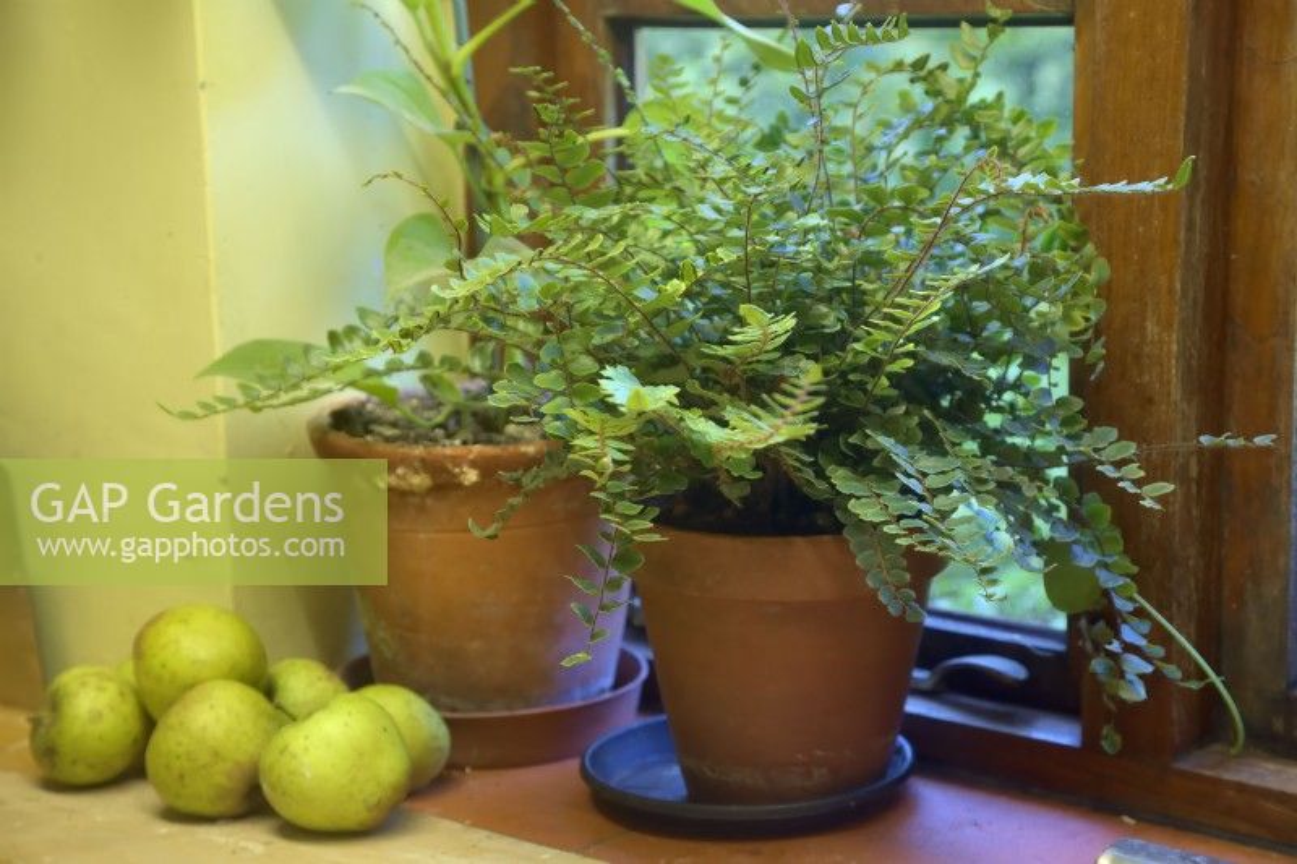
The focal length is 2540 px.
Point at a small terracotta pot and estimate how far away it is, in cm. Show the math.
Location: (475, 581)
Edge pixels: (329, 415), (553, 704)
Apparent span = √((553 − 329)² + (704 − 415)²) = 366 px
Physical span ≈ 18.8 cm
Depth = focal length × physical span ÷ apparent span = 2540 × 18.8 ÷ 366 = 130.5 cm
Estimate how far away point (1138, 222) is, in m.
1.189
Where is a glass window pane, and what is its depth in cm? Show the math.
Location: (1023, 85)
Edge pixels: (863, 51), (1053, 624)
Apparent span = √((1053 − 863)² + (624 − 51)²) = 604 px
Physical span ≈ 31.7 cm
Depth = focal length × physical span ÷ apparent span = 2540 × 31.7 ÷ 604 = 133.3 cm
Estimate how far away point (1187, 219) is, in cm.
118.1
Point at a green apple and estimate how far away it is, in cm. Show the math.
Location: (338, 767)
Edge pixels: (266, 796), (402, 741)
Apparent span = √((402 − 266)² + (796 − 741)²) = 147 px
Physical span ≈ 6.9 cm
Depth = focal length × physical span ÷ apparent span = 2540 × 6.9 ÷ 147 = 119.2 cm
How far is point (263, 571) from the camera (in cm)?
134.8
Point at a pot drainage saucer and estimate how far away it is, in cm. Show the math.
Location: (665, 798)
Edge pixels: (581, 775), (886, 801)
Apparent span = √((886 − 581)² + (801 − 775)²) = 306 px
Physical span ≈ 14.9 cm
Depth = focal length × physical span ÷ apparent span = 2540 × 14.9 ÷ 306 = 123.7 cm
